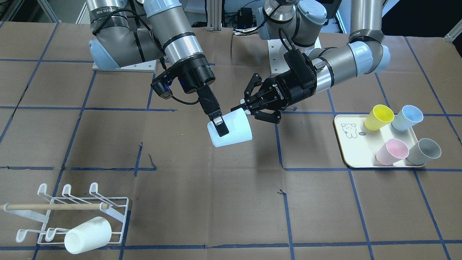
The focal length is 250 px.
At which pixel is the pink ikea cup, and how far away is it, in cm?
(394, 150), 88.0 cm
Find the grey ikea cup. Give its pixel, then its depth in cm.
(422, 152), 85.5 cm
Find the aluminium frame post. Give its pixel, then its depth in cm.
(214, 7), 108.5 cm
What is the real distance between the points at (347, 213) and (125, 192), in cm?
71.2
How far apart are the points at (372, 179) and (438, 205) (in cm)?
21.7
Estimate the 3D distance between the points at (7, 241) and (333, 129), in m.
1.10
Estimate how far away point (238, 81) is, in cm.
104.8
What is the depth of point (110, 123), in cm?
92.5
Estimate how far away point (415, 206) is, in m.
0.83
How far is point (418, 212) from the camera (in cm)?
81.6
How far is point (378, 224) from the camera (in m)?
0.79
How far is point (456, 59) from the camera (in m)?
1.17
